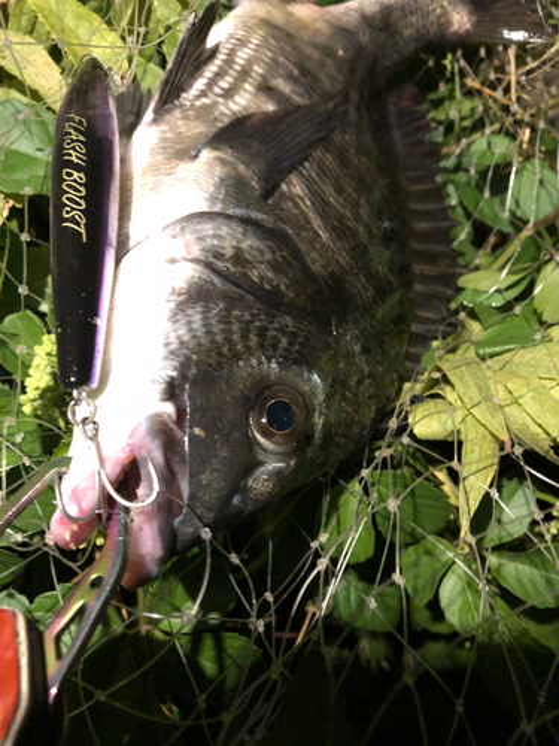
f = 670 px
Give me the longest visible dimension of the fishing lure at [84, 223]. (in mm)
Answer: 100 millimetres
How far is the fishing lure at [84, 223] from the treble hook at [97, 460]? (in mm)
Answer: 71 millimetres
Tell me how wide the fishing lure at [84, 223] is. (in mm)
Answer: 20 millimetres
Width of the treble hook please. (in mm)
Answer: 27 millimetres
